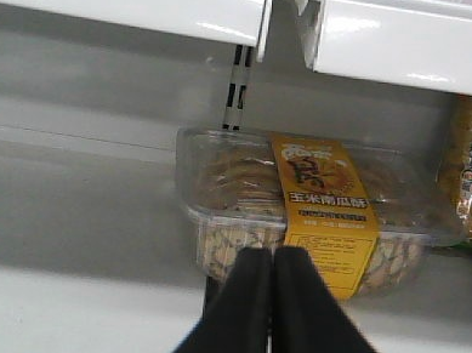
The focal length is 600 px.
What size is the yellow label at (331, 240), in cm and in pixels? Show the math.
True size ≈ 15.2 cm
Edge pixels: (318, 140), (340, 300)
Apparent size = √((340 - 318)² + (300 - 140)²) = 162 px
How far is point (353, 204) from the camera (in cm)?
48.7
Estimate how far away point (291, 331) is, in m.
0.086
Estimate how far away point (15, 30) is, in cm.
60.1
